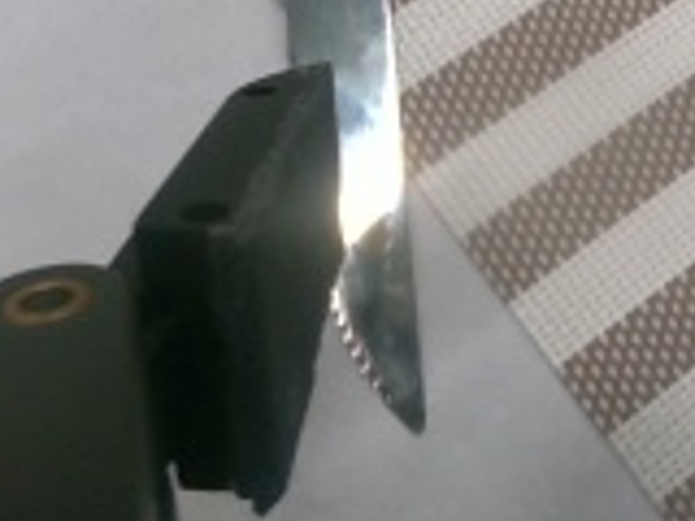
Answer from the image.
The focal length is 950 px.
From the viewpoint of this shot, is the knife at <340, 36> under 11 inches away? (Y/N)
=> Y
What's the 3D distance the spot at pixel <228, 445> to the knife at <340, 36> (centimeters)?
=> 7.5 centimeters
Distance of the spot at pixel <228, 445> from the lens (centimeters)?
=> 8.5 centimeters
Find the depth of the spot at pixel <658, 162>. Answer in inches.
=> 5.3 inches
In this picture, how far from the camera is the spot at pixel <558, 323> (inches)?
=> 5.1 inches
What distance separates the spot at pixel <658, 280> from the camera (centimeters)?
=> 13.0 centimeters
